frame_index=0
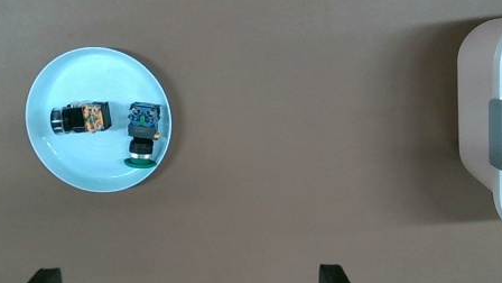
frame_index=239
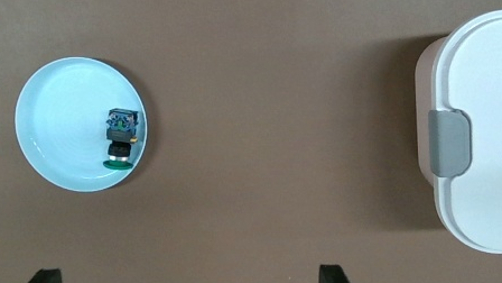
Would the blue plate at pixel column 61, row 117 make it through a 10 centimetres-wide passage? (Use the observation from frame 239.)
no
